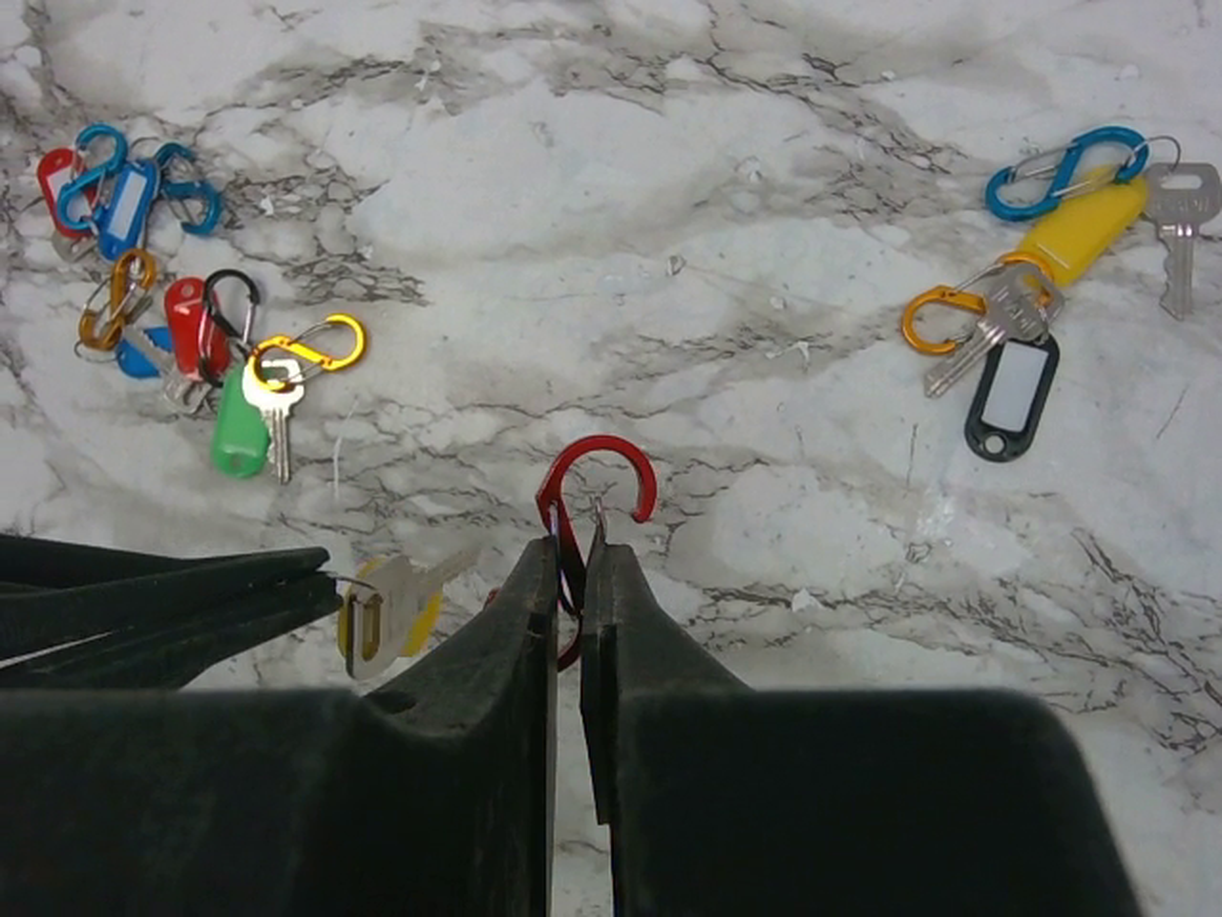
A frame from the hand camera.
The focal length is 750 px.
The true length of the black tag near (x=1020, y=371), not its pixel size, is forty-three millimetres.
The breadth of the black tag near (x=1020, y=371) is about twenty-two millimetres.
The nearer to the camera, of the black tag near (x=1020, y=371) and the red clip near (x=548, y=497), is the red clip.
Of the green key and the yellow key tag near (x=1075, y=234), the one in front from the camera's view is the yellow key tag.
